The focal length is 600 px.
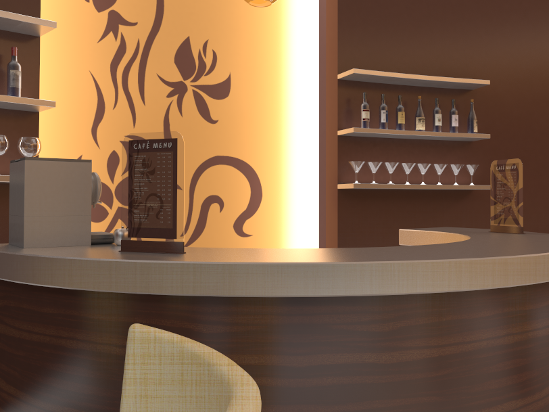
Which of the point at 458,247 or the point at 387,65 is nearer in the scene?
the point at 458,247

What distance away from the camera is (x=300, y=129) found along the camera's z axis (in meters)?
5.42

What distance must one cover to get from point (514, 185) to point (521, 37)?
8.19ft

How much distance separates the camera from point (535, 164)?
5.20 meters

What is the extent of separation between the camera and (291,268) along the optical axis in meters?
1.74

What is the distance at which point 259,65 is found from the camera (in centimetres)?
521

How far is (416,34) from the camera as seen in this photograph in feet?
16.2

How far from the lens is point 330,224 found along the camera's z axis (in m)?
4.82

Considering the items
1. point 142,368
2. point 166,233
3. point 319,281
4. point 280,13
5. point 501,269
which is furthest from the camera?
point 280,13

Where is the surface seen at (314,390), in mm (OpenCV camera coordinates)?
(120, 546, 1792)

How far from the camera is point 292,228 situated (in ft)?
17.7

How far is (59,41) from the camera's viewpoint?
4.37 m

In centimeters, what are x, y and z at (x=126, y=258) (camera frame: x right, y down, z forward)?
(-45, 16, 186)

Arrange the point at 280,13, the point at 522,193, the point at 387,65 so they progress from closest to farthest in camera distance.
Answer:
the point at 522,193
the point at 387,65
the point at 280,13

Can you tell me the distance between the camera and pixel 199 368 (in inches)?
44.7

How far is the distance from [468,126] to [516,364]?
10.7 feet

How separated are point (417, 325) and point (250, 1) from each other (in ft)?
8.60

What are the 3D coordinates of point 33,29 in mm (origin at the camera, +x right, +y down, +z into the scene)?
(-1358, -996, 3410)

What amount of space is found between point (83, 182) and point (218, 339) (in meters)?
0.96

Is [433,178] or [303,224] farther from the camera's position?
[303,224]

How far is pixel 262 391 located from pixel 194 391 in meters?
0.69

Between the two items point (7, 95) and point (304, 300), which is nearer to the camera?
point (304, 300)

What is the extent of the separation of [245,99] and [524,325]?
354cm
